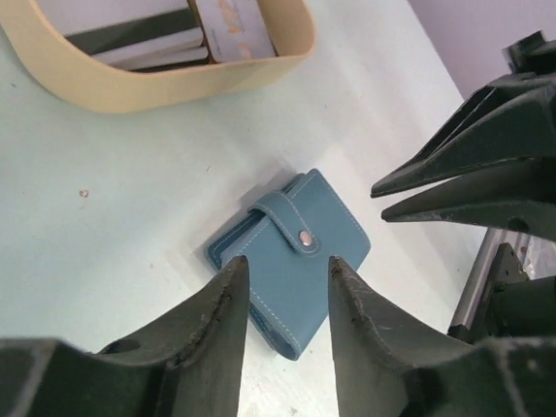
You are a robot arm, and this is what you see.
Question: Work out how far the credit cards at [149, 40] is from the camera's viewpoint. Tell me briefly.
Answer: Looks like 22.1 centimetres.

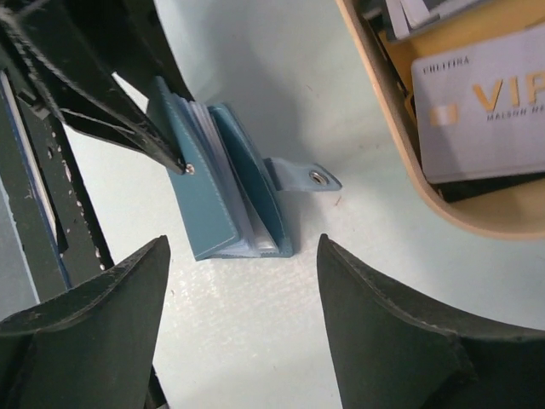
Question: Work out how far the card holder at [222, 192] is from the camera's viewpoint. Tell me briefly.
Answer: Looks like 20.3 centimetres.

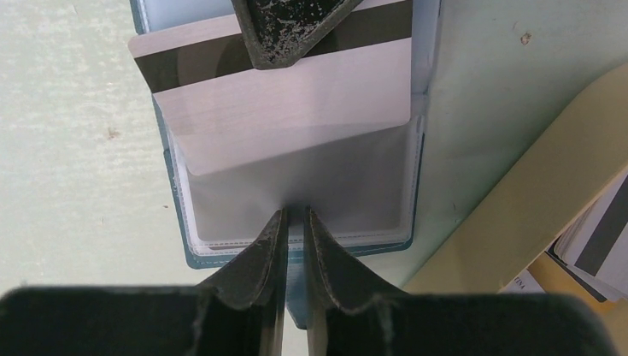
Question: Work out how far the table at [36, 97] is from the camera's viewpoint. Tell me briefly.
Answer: Looks like 12.9 centimetres.

